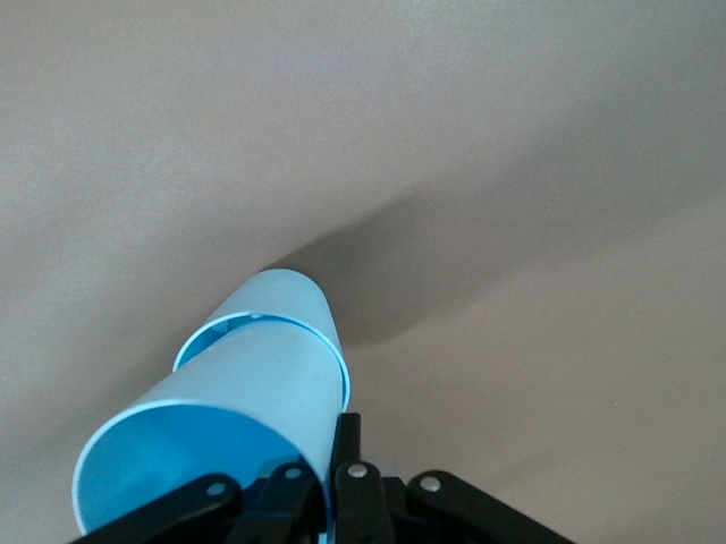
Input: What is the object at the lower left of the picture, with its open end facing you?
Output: A cup
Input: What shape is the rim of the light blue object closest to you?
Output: Round
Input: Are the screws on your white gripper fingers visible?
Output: Yes, screws are visible, but your gripper fingers are black, not white.
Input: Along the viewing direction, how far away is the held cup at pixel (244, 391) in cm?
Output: ~12.1 centimetres.
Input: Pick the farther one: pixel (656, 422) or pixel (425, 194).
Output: Pixel (656, 422).
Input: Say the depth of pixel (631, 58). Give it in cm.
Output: ~21.5 centimetres.
